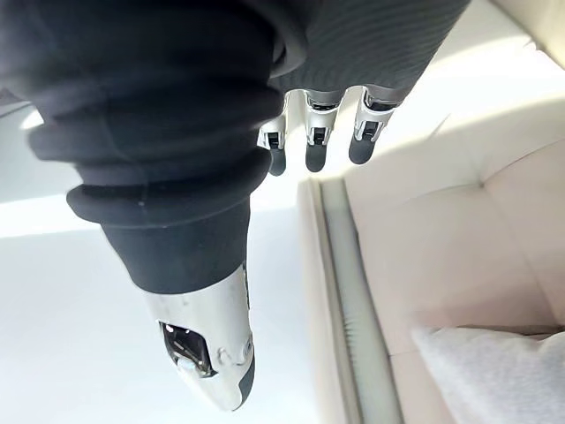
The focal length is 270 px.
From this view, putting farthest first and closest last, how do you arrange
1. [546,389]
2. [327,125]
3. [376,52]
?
[546,389]
[327,125]
[376,52]

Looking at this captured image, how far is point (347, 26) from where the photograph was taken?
57 millimetres

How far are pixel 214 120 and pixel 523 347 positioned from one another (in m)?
0.38

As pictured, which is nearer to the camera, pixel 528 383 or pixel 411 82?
pixel 411 82

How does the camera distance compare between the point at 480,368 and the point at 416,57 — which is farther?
the point at 480,368

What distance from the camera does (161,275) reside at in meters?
0.06

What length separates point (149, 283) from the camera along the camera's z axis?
0.07 m

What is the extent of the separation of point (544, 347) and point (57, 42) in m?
0.40

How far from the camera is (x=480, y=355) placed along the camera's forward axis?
0.958 ft

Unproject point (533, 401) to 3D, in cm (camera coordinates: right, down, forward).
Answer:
(24.3, 16.9, 24.2)

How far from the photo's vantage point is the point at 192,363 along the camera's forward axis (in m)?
0.07

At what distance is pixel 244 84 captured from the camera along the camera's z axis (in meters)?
0.05

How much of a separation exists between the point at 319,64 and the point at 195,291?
2.59 inches

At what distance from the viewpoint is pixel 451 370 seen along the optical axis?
0.31 meters

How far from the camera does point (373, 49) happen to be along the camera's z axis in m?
0.06

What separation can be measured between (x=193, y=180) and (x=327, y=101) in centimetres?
9.7

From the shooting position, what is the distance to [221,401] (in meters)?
0.08

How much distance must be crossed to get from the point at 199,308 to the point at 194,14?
6.1cm

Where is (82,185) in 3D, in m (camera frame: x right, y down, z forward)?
(-0.042, -0.008, 0.058)

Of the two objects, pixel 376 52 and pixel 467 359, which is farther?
pixel 467 359

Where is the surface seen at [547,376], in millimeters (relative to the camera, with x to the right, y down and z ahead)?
(257, 147, 243)

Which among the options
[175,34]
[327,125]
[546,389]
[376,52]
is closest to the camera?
[175,34]

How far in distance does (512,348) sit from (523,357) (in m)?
0.01
